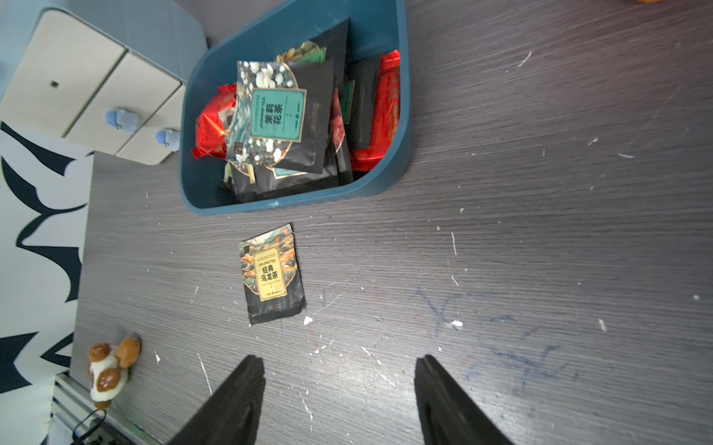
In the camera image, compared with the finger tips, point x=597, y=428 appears lower.
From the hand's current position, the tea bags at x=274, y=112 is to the left.
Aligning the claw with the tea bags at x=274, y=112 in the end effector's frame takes 2in to the left and 3in up.
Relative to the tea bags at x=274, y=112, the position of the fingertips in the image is lower.
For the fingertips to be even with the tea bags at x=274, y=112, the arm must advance 6in.
